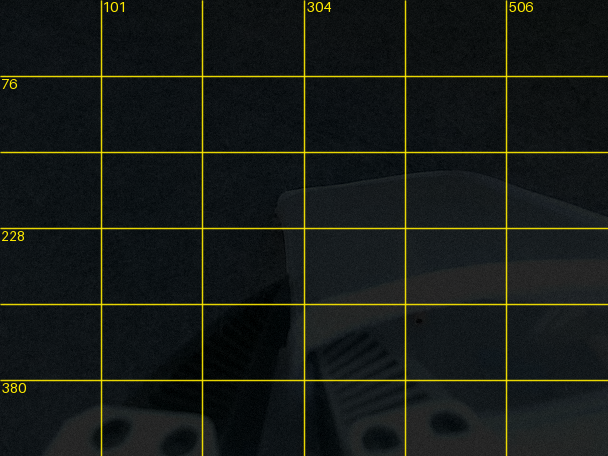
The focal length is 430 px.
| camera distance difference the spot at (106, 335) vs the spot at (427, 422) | 16.7 cm. |
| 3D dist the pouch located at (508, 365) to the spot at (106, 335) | 21.6 cm. |
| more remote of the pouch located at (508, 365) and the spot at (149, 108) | The spot at (149, 108). |
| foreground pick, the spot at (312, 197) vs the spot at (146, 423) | The spot at (146, 423). |
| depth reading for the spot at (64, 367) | 23.8 cm. |
